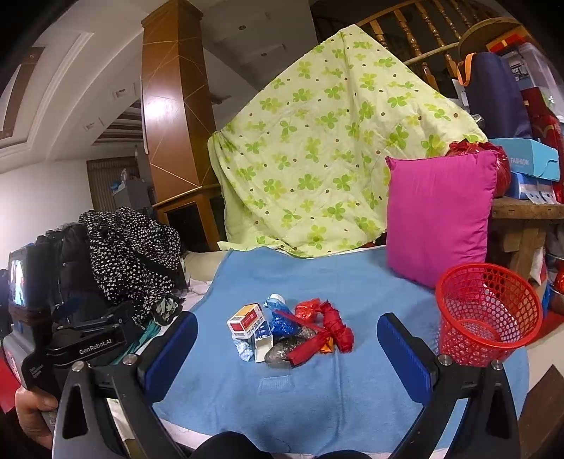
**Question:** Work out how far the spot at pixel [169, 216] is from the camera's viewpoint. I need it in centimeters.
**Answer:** approximately 125 centimeters

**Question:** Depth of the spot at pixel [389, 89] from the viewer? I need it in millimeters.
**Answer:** approximately 701 millimeters

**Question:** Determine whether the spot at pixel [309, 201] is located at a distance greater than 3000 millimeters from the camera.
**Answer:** no

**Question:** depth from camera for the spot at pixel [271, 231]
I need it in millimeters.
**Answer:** approximately 1170 millimeters

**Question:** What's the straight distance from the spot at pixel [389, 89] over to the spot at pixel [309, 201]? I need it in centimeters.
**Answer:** approximately 74 centimeters

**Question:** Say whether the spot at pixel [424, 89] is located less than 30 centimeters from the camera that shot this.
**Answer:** no

